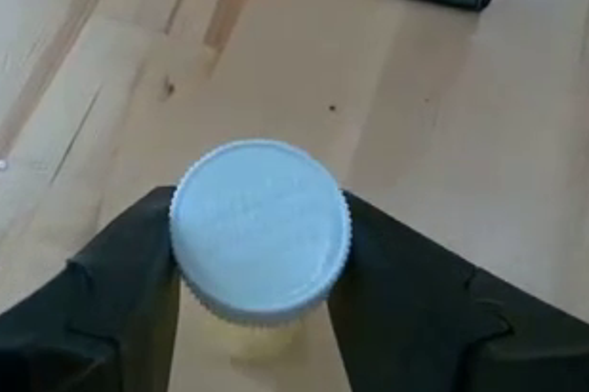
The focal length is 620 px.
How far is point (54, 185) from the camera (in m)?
0.163
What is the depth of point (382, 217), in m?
0.094
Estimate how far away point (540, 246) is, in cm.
14.0
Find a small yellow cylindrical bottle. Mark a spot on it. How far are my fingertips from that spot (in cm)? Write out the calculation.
Where the fingertips would meet: at (261, 219), depth ≈ 11.0 cm
Small yellow cylindrical bottle: at (256, 263), depth ≈ 8.6 cm
Ahead = object depth - fingertip depth = 8.6 - 11.0 = -2.4 cm
Right of the fingertips ≈ -0.3 cm
Down from the fingertips ≈ 0.2 cm
Total distance = √(ahead² + right² + down²) = √((-2.4)² + (-0.3)² + 0.2²) = 2.4 cm
